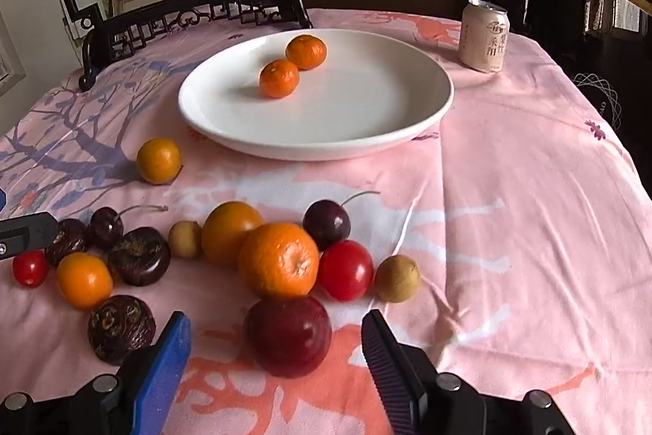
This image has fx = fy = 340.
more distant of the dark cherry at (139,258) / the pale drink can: pale drink can
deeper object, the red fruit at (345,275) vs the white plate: white plate
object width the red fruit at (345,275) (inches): 1
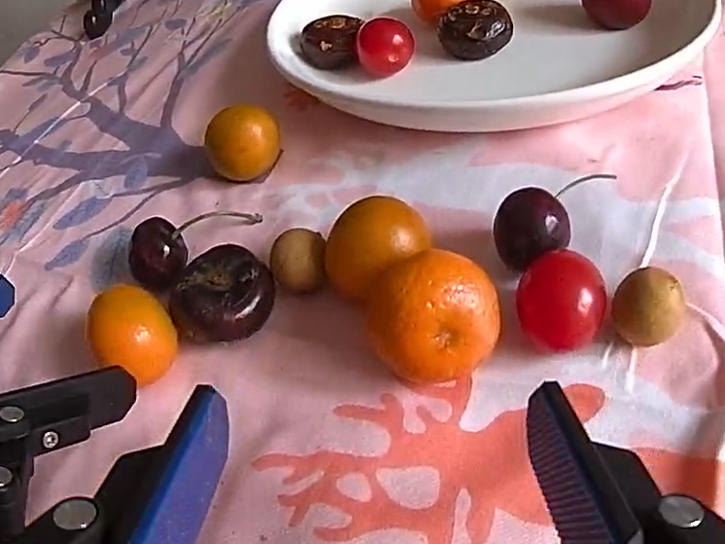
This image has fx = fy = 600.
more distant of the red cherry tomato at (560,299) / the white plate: white plate
